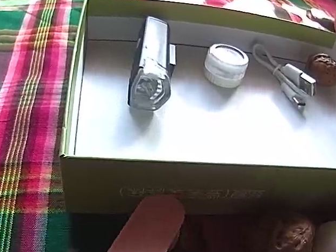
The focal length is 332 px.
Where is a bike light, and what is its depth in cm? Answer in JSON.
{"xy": [150, 64], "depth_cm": 16.3}
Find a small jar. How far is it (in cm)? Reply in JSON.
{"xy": [227, 64], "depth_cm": 19.1}
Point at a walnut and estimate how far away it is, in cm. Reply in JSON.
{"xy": [325, 68], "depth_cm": 20.3}
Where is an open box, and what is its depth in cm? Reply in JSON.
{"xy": [261, 192], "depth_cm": 12.9}
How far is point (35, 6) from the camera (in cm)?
26.0
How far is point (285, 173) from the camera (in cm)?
11.9
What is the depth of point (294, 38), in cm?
21.9
